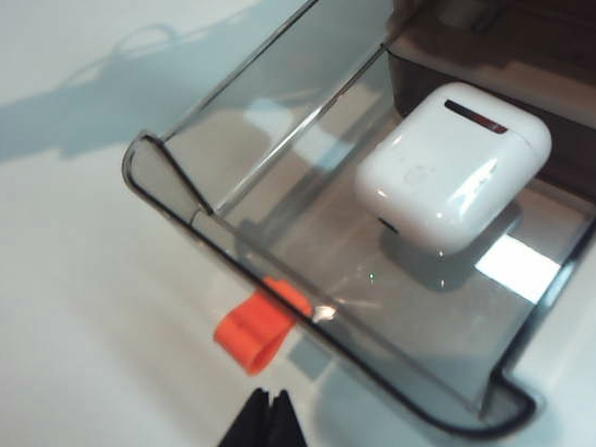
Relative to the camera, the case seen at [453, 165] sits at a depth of 14.2cm.
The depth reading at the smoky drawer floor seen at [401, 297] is 20.8cm.
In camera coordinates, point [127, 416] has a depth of 20.9cm.
